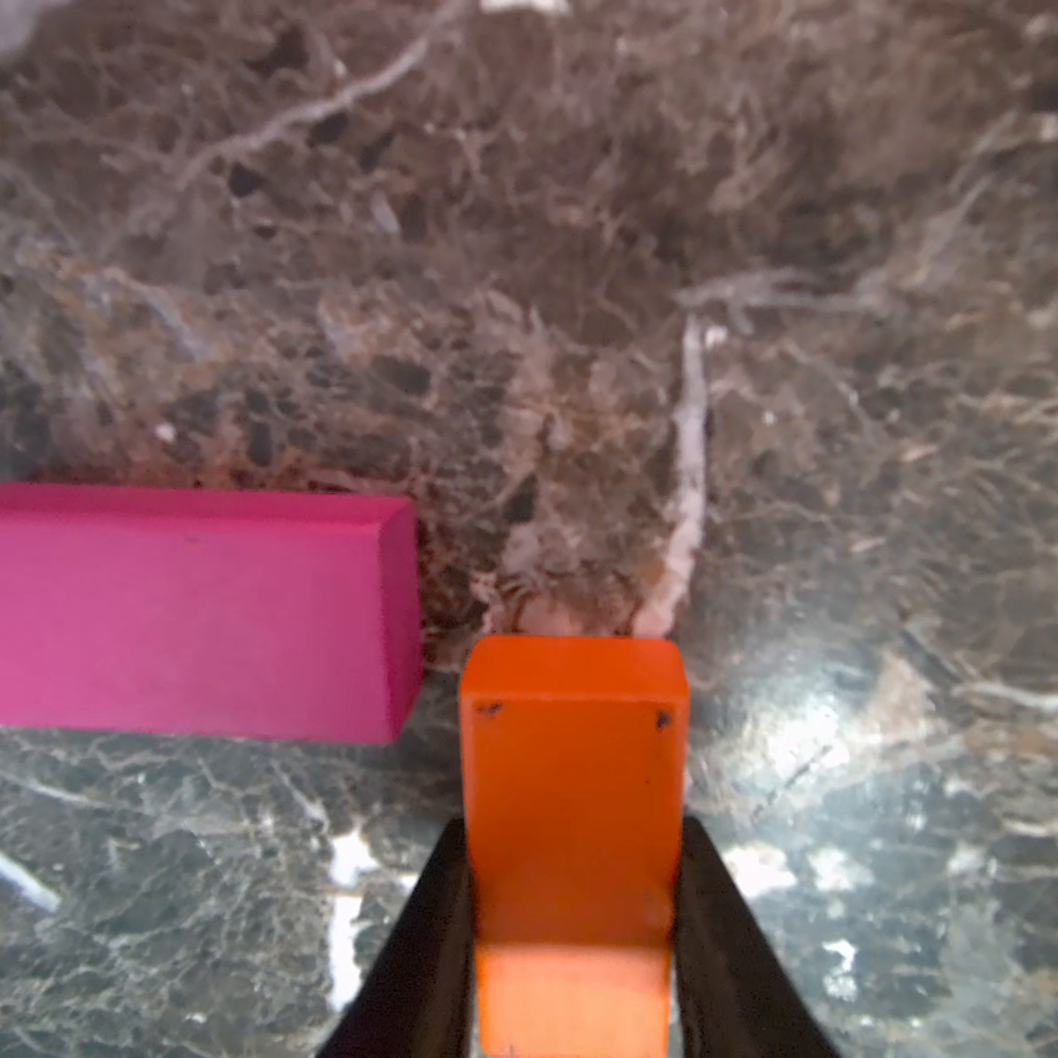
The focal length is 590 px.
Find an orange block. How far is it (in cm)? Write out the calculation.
Location: (572, 711)
Edge pixels: (468, 847), (679, 847)
Span in pixels = 679 − 468 = 211 px
True span ≈ 2.8 cm
Distance = focal length × true span ÷ span in pixels = 590 × 2.8 ÷ 211 = 7.8 cm
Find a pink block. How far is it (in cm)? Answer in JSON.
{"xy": [184, 611], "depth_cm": 7.4}
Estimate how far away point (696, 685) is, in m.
0.090
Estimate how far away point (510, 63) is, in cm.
7.0
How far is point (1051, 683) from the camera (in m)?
0.087
